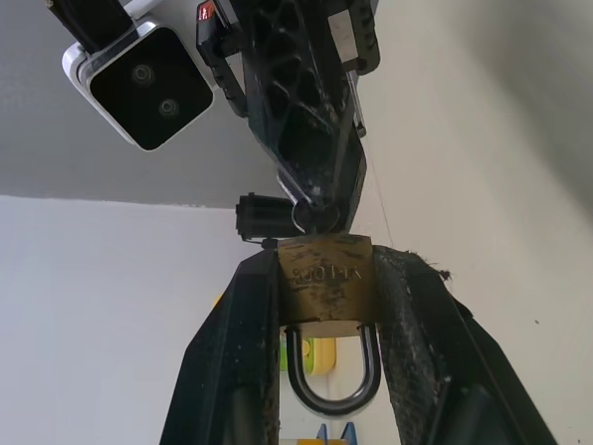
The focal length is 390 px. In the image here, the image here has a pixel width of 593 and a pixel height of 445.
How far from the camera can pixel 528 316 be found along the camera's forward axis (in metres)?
0.207

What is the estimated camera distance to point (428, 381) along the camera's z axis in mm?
62

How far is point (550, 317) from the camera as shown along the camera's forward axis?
0.631 ft

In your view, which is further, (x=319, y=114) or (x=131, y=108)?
(x=131, y=108)

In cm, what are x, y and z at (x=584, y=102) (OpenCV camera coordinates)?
(13.3, -5.6, 18.1)

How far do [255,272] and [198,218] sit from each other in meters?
0.901

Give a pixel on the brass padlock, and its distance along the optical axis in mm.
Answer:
(324,283), 88 mm

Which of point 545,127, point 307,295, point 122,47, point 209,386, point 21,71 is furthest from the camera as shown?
point 21,71

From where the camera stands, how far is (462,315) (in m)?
0.067

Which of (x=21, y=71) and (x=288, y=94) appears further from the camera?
(x=21, y=71)

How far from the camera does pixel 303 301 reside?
88 millimetres

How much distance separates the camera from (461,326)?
6.5 cm

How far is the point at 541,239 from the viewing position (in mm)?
202

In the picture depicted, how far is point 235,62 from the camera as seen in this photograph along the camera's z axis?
13.9 centimetres

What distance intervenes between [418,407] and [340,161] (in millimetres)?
56

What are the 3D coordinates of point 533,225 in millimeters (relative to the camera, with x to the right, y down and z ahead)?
(126, 2, 208)

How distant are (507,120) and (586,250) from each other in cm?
9.6
